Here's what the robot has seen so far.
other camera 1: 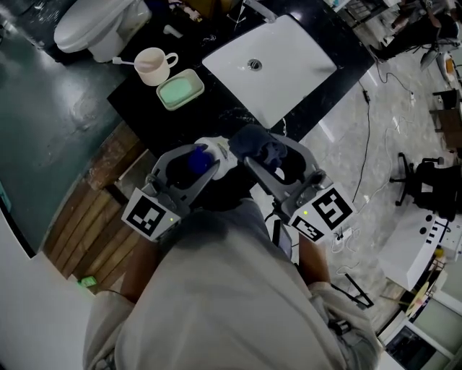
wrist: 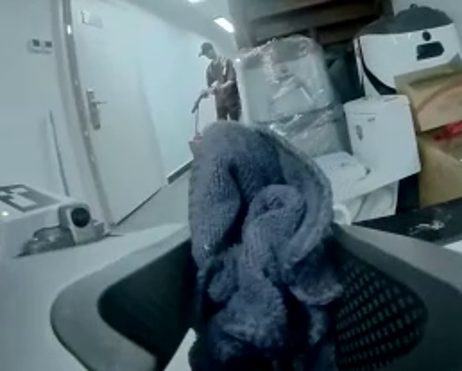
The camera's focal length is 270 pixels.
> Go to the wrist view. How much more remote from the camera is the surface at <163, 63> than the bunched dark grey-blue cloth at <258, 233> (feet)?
about 10.1 feet
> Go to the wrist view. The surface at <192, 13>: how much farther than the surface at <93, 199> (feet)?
about 4.9 feet
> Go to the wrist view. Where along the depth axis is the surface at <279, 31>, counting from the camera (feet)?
about 6.7 feet
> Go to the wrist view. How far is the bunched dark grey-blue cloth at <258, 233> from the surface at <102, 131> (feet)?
about 8.0 feet
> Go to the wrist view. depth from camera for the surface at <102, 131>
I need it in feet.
about 7.3 feet
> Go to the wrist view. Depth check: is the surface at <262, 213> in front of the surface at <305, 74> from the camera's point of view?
yes
